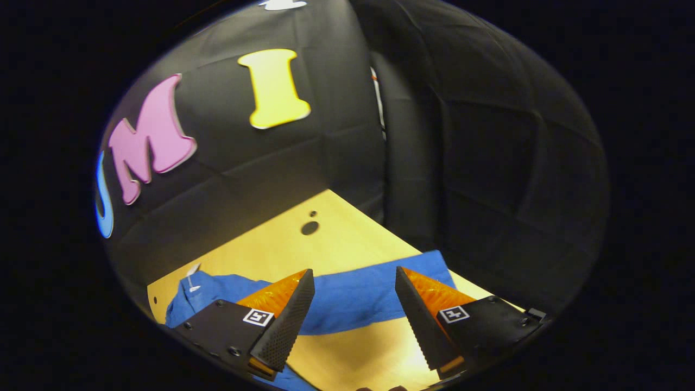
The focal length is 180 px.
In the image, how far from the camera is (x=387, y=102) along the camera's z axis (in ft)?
1.697

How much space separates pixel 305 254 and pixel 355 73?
0.610 meters

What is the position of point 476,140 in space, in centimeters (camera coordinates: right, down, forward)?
(35.5, -18.7, 36.3)

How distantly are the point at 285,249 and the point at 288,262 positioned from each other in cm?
4.8

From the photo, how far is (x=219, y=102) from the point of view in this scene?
0.895 feet

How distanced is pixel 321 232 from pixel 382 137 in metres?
0.463

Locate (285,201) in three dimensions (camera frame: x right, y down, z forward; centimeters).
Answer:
(-20.6, 0.7, 54.2)

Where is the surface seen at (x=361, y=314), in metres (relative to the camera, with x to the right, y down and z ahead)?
(0.019, 0.199, 0.214)

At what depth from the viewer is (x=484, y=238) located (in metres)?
0.452

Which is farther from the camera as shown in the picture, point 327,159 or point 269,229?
point 327,159

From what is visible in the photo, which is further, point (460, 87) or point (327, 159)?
point (327, 159)

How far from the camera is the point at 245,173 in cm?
41.8

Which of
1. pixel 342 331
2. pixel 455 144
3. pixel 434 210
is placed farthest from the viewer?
pixel 434 210

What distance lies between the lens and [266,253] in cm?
37.9

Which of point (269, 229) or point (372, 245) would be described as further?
point (269, 229)

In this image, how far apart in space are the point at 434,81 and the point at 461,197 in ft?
1.433

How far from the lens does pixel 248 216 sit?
49.1 cm

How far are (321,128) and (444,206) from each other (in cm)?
53.1

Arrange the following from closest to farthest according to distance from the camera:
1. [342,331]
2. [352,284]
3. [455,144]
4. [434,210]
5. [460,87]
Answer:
[342,331] < [352,284] < [460,87] < [455,144] < [434,210]

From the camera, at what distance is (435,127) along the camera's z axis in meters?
0.478

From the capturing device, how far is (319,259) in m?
0.335

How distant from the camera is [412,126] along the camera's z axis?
523mm

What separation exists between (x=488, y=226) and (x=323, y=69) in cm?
74.7
